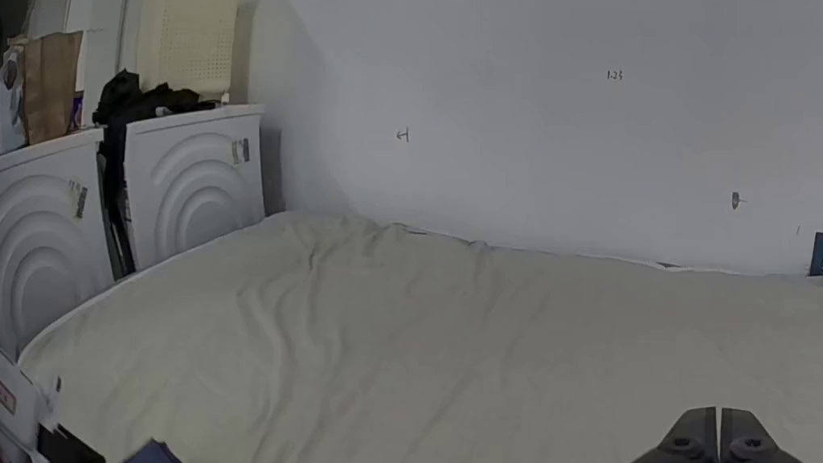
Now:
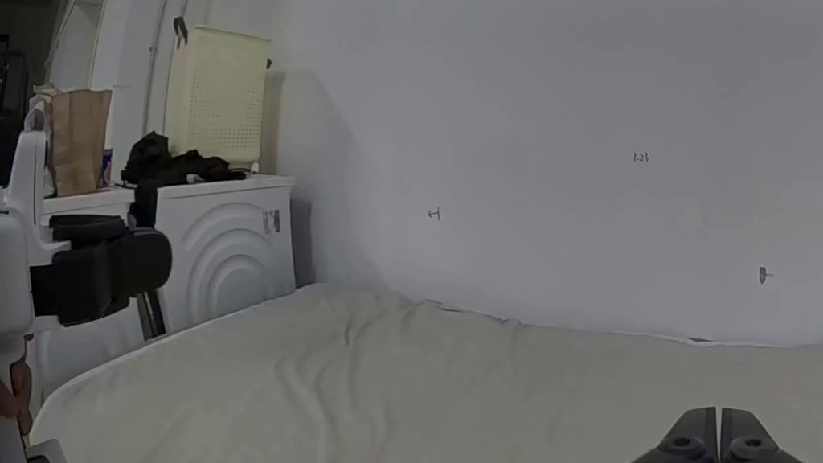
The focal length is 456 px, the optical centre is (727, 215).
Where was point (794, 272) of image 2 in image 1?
[768, 200]
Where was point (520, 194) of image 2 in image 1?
[490, 113]
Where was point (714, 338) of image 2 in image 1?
[684, 264]
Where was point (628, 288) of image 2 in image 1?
[598, 210]
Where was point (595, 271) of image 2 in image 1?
[564, 192]
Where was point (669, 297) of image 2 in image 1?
[640, 220]
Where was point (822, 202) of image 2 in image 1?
[800, 130]
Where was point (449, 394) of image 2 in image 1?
[409, 314]
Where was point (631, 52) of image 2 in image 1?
out of view
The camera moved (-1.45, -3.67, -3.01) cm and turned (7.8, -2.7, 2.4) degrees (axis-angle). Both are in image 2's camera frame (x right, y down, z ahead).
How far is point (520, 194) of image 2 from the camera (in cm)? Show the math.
Match in image 1: (490, 113)
Lens distortion: too large to triangulate
Depth by eye: about 118.0 cm
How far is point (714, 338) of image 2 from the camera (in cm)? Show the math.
Match in image 1: (684, 264)
Lens distortion: small
Without the rotation = (684, 264) rotated by (-7.8, 2.7, -2.4) degrees = (708, 329)
Parallax in y = 329 - 338 = -9 px, too small to triangulate
Depth by eye: about 120.2 cm
